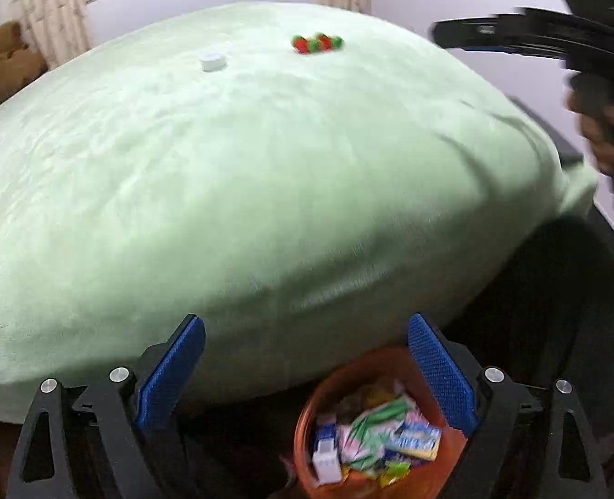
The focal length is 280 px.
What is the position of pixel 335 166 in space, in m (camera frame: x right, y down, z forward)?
(0.017, -0.050, 0.167)

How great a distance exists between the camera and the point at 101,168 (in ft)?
0.584

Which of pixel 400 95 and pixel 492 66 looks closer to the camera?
pixel 400 95

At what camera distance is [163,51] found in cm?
41.9

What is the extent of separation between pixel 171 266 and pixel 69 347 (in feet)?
0.284

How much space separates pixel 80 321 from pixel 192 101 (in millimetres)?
213

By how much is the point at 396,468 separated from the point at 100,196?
496mm

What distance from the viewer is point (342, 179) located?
0.532 feet

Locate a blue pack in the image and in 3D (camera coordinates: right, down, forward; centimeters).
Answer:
(416, 438), at (15.9, 27.5, 32.6)

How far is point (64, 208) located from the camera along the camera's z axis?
159 millimetres

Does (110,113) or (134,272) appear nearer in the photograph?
(134,272)

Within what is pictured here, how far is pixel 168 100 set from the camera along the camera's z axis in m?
0.240

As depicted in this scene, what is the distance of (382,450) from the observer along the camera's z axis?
0.325 metres

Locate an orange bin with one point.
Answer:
(329, 491)

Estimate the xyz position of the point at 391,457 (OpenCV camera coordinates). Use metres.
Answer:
(0.124, 0.305, 0.324)

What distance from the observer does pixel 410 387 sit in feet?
1.218

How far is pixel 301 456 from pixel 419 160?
0.323m

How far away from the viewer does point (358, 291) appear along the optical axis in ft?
0.560

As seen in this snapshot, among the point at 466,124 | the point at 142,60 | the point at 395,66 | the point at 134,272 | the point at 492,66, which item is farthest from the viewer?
the point at 492,66
